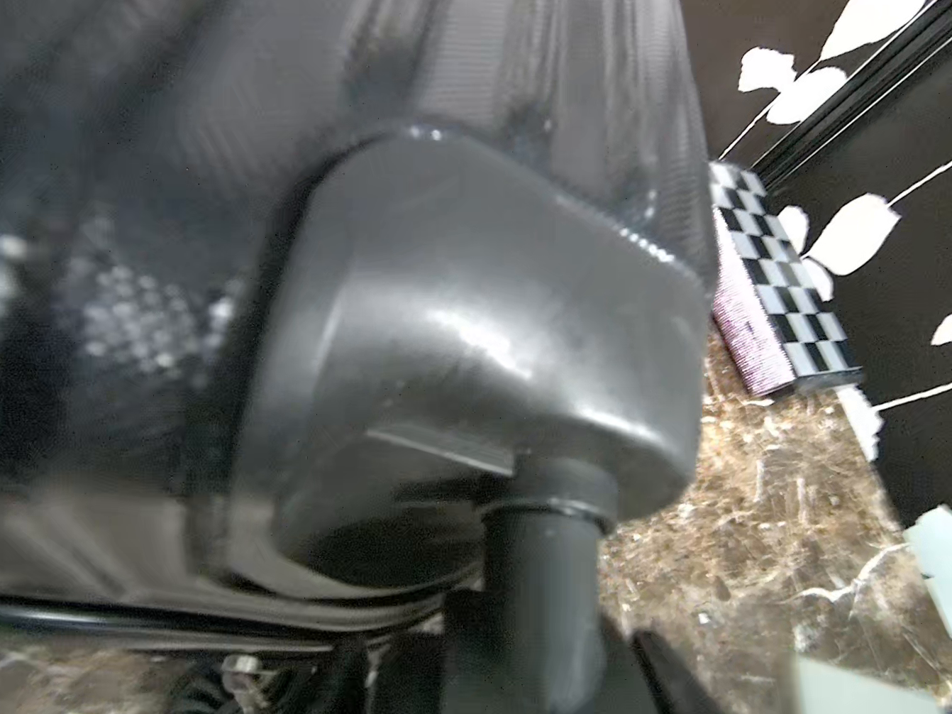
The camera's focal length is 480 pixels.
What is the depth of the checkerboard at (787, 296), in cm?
52.7
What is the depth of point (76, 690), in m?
0.175
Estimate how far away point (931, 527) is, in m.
0.510
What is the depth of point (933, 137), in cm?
50.4
